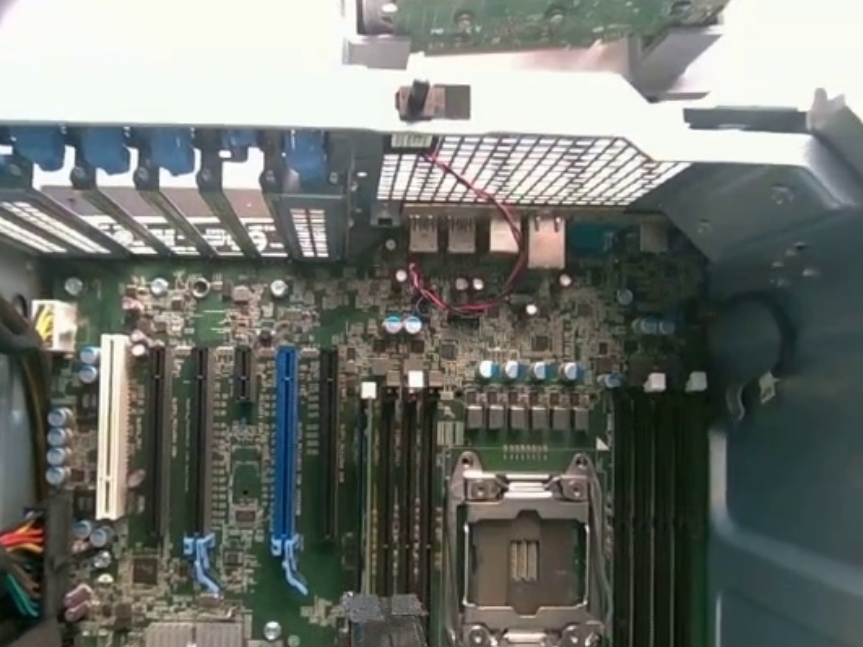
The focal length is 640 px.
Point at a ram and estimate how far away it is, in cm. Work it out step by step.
Pixel: (558, 7)
Edges: (396, 26), (725, 4)
Size in pixels = √((725 − 396)² + (26 − 4)²) = 330 px
Physical size ≈ 14.7 cm
Distance from the camera = focal length × physical size / size in pixels = 640 × 14.7 / 330 = 28.5 cm
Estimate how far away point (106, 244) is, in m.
0.29
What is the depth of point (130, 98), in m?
0.17
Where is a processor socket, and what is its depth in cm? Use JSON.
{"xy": [516, 556], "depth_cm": 31.3}
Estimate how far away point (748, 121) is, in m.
0.19
